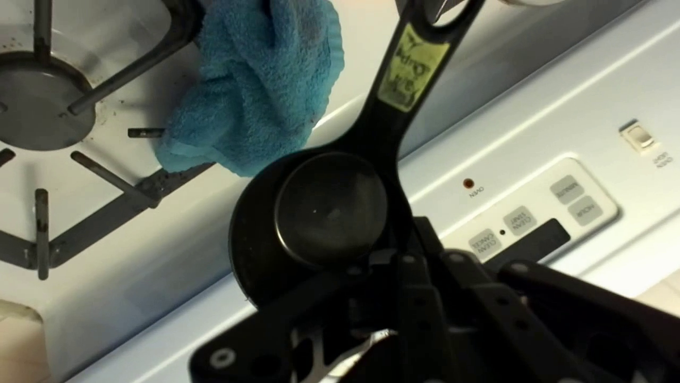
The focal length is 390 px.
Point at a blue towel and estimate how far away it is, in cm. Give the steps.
Location: (244, 118)
Edge pixels: (200, 68), (323, 112)
Span in the image = sqrt((323 - 200)**2 + (112 - 68)**2) = 131 px
True span ~ 8.9 cm
Depth = focal length * true span / span in the image = 390 * 8.9 / 131 = 26.5 cm
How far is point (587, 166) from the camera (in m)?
0.279
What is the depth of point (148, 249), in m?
0.386
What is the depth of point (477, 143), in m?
0.298
